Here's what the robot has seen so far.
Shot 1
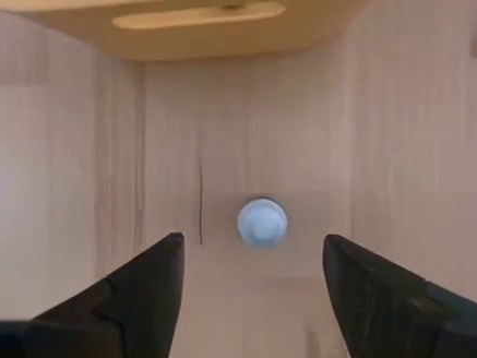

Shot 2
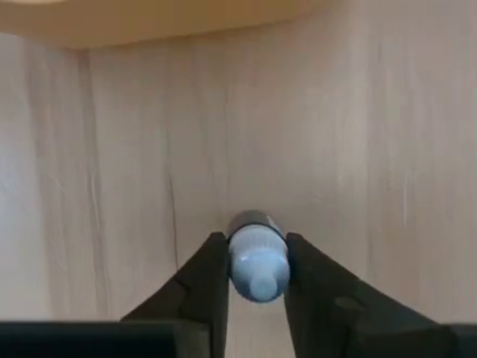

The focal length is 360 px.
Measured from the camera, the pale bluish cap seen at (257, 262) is 8.2 cm away.
